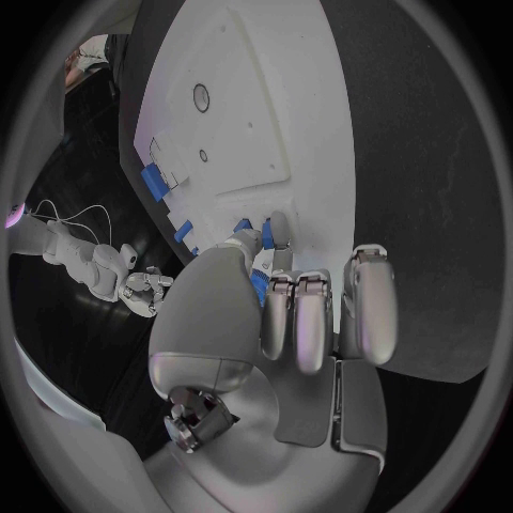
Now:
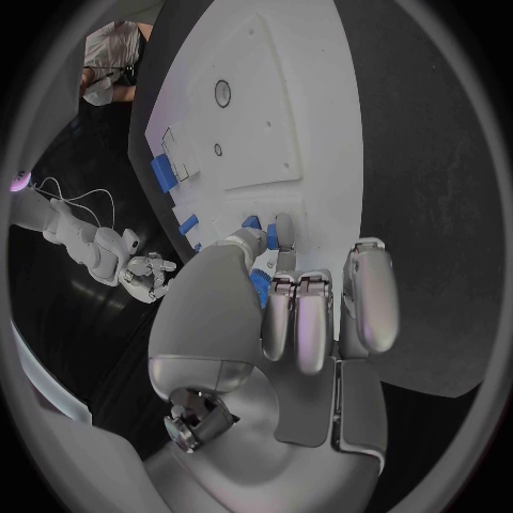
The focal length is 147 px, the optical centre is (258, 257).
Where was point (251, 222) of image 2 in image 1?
[244, 225]
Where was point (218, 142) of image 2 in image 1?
[203, 148]
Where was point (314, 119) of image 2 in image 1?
[298, 114]
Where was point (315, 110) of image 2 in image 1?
[299, 104]
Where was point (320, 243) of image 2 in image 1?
[314, 241]
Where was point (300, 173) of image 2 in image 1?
[288, 173]
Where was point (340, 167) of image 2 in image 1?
[329, 163]
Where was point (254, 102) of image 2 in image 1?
[234, 103]
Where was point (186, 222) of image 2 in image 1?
[181, 228]
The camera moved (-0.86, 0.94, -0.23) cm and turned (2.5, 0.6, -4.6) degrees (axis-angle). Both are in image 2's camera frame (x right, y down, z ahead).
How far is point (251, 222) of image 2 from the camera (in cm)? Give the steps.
Match in image 1: (244, 225)
Lens distortion: too large to triangulate
Estimated depth ≈ 15.8 cm
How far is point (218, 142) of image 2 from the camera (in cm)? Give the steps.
Match in image 1: (203, 148)
Lens distortion: too large to triangulate
Estimated depth ≈ 13.7 cm
